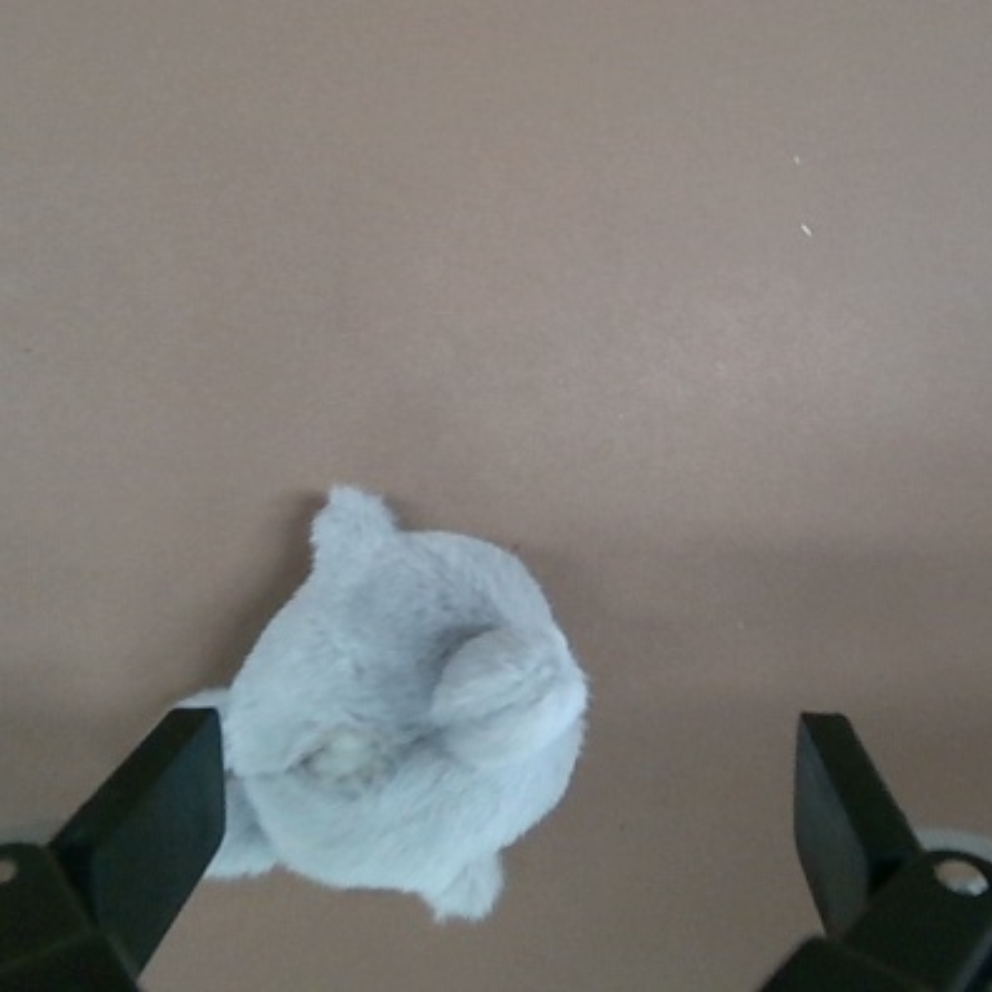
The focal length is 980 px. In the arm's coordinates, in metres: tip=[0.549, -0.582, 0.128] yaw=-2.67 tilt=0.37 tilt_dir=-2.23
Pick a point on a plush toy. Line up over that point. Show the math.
Plush toy: pixel (403, 714)
Spot straight below the gripper: (434, 688)
Error right in the picture ~ -0.008 m
Error up in the picture ~ -0.006 m
Picture right, in the arm's axes = (cos(yaw), sin(yaw)) = (cos(-2.67), sin(-2.67)) = (-0.891, -0.454)
Picture up, in the arm's axes = (-sin(yaw), cos(yaw)) = (0.454, -0.891)
Move = error right * picture right + error up * picture up = -0.008 * (-0.891, -0.454) + (-0.006) * (0.454, -0.891) = (0.004, 0.009) m
New position = tip + move = (0.549, -0.582) + (0.004, 0.009) = (0.553, -0.573) m
Distance to move = sqrt(0.004**2 + 0.009**2) = 0.010 m
Lined up to begin with (within 0.02 m)? 0.010 < 0.02, so yes
